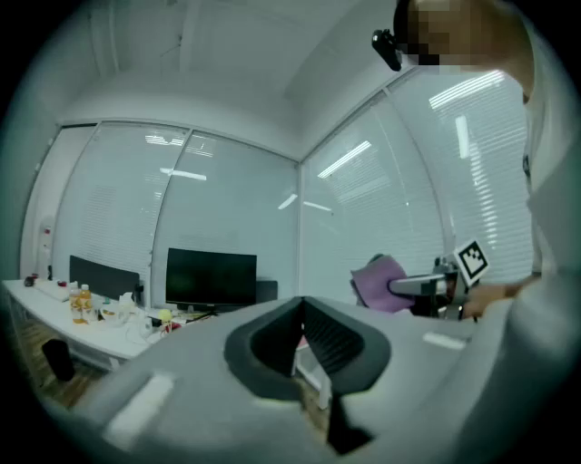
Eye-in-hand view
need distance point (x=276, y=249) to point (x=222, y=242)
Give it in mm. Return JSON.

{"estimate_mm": 514}

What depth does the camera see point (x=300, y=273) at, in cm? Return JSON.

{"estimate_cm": 137.4}

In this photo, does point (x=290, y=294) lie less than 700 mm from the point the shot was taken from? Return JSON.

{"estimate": false}

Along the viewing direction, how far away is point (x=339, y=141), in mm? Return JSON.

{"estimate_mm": 1138}

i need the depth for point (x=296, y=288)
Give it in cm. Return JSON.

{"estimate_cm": 138.5}

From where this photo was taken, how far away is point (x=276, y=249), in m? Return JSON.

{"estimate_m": 1.358}

